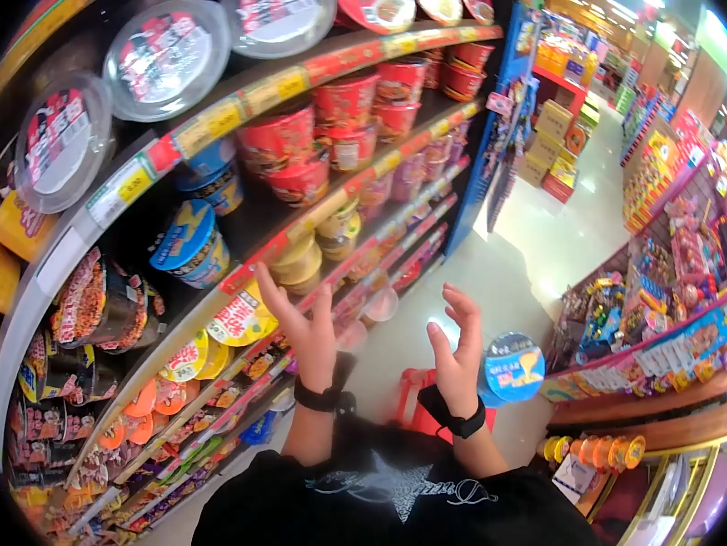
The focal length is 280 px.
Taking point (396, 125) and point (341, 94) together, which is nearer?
point (341, 94)

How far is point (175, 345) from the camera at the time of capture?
421 mm

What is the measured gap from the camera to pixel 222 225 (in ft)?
1.68

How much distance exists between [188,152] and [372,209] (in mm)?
576

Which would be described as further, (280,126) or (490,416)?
(490,416)

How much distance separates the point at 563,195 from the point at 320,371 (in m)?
2.45

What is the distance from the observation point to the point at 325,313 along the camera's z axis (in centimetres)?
29.4

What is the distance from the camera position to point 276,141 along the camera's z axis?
34.8 centimetres

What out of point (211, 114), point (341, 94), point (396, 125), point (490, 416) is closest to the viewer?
point (211, 114)

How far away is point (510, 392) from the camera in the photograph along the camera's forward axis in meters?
0.42

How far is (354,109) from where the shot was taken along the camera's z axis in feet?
1.39

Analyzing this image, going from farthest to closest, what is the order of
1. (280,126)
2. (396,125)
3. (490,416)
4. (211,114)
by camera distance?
(490,416) > (396,125) > (280,126) > (211,114)

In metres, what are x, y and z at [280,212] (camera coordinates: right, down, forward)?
(-0.196, -0.142, 0.627)

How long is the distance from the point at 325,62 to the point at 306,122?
0.317 feet

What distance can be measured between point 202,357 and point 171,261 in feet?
0.65

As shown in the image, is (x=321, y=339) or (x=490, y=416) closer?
(x=321, y=339)

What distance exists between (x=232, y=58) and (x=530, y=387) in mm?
692

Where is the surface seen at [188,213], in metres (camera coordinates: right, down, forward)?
(-0.290, -0.096, 0.386)

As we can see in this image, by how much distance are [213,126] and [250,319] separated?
34.3 centimetres

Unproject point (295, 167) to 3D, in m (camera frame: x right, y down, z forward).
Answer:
(-0.108, -0.167, 0.412)

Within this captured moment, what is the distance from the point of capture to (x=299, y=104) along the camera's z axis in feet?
1.12

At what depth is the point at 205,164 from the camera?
405 mm

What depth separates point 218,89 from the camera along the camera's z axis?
0.23m
